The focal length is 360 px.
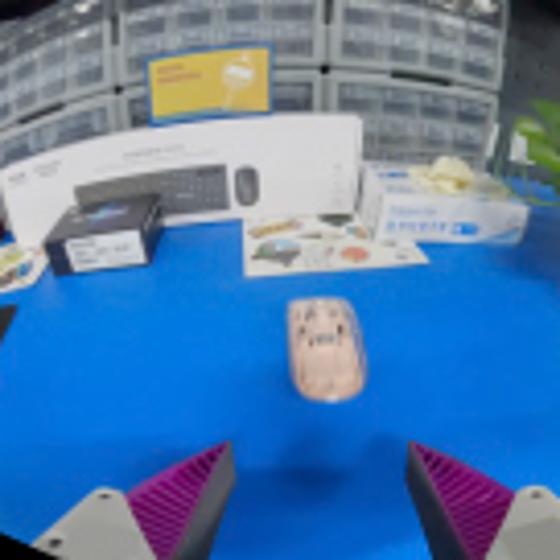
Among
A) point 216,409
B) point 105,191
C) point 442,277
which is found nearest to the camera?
point 216,409

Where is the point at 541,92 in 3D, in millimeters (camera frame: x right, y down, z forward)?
(574, -448, 567)

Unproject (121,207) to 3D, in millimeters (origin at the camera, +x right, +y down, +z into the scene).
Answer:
(-205, -95, 426)

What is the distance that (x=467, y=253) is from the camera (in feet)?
1.38

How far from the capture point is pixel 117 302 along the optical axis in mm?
360

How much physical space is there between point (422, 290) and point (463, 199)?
142 mm

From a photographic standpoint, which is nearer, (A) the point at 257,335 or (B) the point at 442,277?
(A) the point at 257,335

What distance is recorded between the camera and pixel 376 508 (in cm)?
18.3

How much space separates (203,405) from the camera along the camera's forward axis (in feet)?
0.83

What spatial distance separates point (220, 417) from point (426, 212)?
0.33 metres

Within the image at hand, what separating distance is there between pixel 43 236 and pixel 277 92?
41.0cm

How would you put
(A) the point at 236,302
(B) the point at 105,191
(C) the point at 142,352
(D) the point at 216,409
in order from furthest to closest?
(B) the point at 105,191 > (A) the point at 236,302 > (C) the point at 142,352 > (D) the point at 216,409

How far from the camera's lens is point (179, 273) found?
15.67 inches

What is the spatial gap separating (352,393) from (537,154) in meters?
0.28

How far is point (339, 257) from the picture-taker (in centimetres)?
40.9

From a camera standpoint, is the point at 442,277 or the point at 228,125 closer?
the point at 442,277

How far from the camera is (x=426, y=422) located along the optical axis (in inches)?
9.14

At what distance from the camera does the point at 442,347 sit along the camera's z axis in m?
0.29

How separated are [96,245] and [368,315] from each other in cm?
31.7

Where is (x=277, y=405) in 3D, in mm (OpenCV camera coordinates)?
(-3, 91, 253)

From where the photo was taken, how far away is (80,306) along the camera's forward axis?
35.7 centimetres

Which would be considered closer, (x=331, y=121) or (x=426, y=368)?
(x=426, y=368)

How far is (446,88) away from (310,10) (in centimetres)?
23.3
